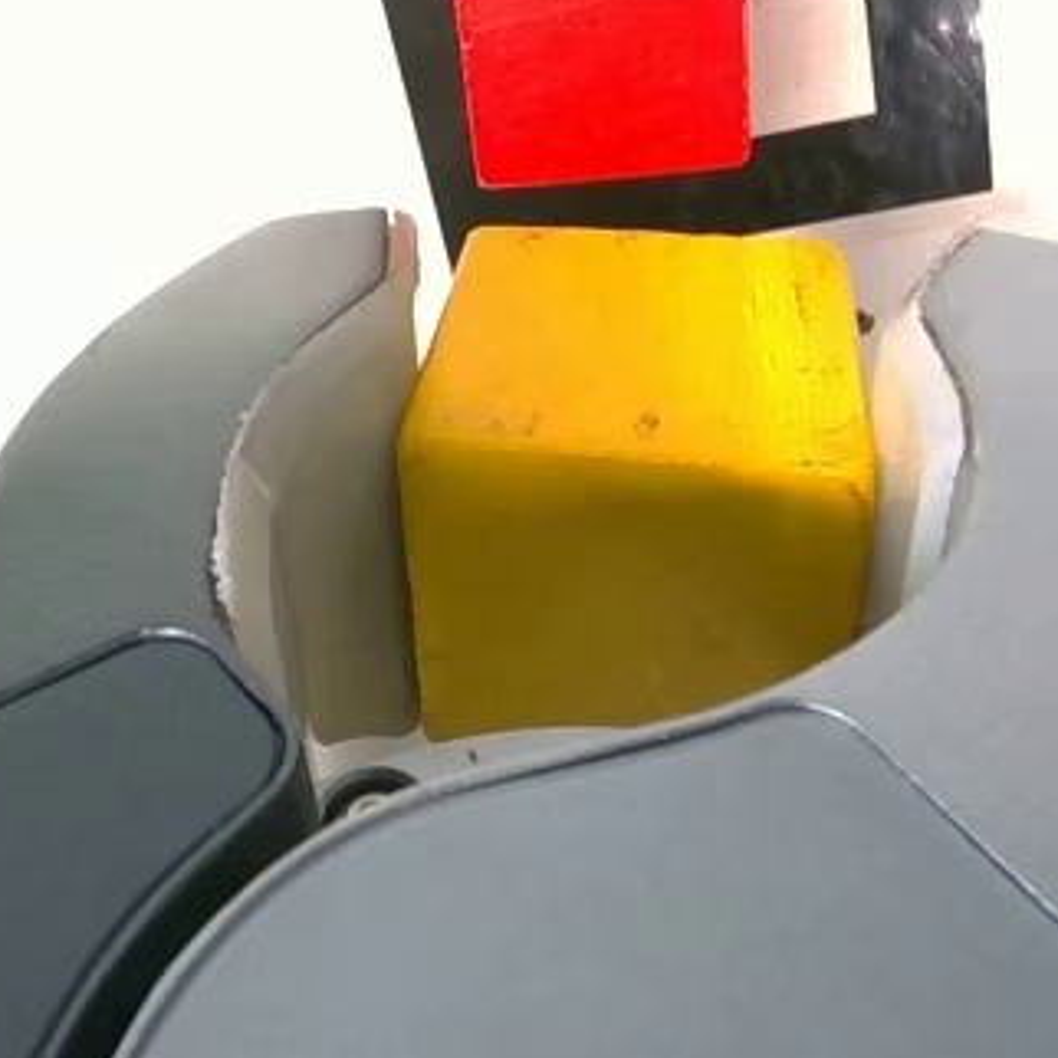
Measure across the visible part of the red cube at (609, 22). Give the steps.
Actual size ≈ 4.0 cm
Endpoints: (458, 39), (742, 9)
Size in pixels = √((742 - 458)² + (39 - 9)²) = 286 px
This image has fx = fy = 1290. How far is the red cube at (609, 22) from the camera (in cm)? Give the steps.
Depth = focal length × actual size / size in pixels = 1290 × 4.0 / 286 = 18.0 cm
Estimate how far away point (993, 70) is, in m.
0.22
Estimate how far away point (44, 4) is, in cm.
23.0
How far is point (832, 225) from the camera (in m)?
0.23
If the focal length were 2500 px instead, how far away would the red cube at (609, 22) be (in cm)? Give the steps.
Depth = focal length × actual size / size in pixels = 2500 × 4.0 / 286 = 35.0 cm
